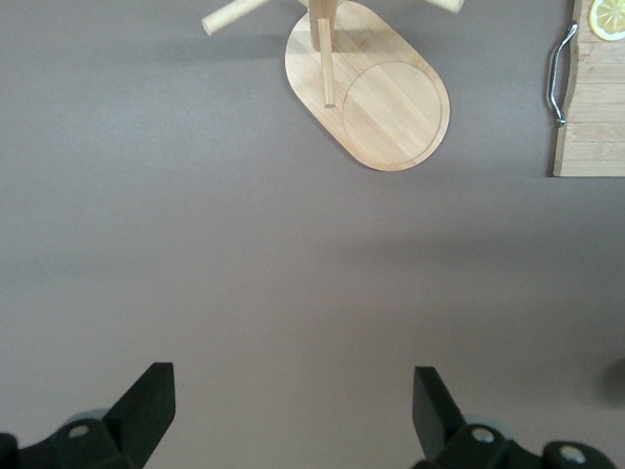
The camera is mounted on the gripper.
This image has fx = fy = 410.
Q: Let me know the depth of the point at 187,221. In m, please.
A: Around 0.526 metres
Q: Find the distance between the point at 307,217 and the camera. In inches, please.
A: Around 20.6 inches
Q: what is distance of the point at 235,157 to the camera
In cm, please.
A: Around 50.8 centimetres
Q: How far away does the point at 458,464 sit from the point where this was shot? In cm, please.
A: Around 9.1 centimetres
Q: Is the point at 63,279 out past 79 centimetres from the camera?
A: No
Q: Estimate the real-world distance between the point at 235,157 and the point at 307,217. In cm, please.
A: Around 11.7 centimetres
